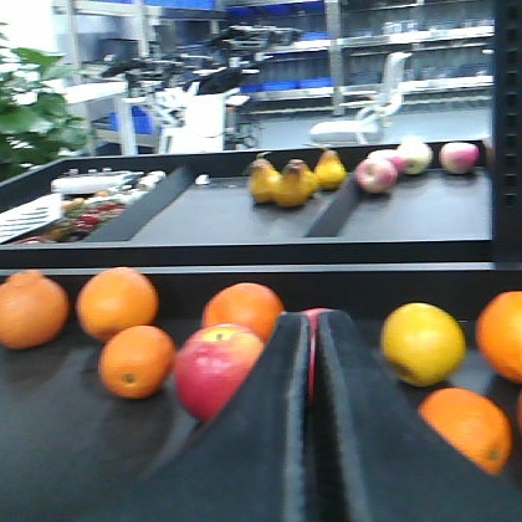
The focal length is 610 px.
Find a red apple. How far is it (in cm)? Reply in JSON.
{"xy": [215, 359], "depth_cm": 57.8}
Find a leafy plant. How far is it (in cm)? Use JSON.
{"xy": [3, 123], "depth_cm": 223.3}
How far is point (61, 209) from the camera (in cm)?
125.8
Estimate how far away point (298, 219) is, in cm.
123.4
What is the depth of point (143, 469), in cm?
55.5
